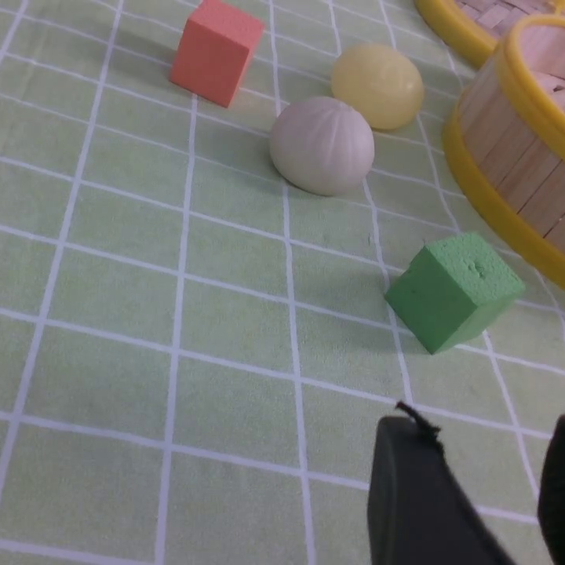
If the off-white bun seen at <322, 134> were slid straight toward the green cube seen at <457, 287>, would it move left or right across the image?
Right.
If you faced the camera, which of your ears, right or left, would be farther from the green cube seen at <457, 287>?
Right.
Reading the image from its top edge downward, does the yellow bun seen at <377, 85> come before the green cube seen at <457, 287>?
Yes.
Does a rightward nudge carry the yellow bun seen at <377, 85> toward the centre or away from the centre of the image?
Away from the centre.
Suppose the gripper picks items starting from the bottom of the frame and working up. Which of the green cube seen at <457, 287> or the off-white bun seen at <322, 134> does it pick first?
The green cube.
